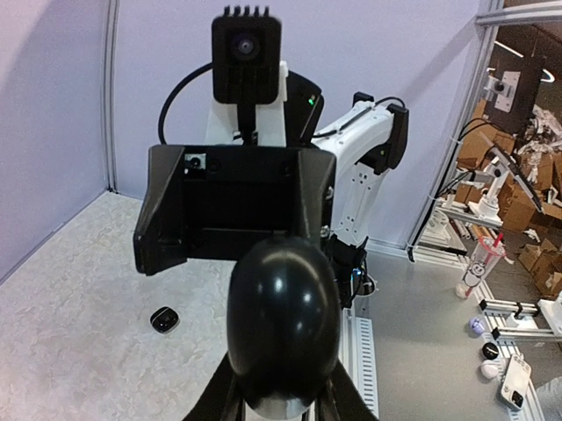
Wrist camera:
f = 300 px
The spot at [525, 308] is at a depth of 66.7 cm.
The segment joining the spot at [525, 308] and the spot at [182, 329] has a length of 96.3 cm.
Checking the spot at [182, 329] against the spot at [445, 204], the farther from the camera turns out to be the spot at [445, 204].
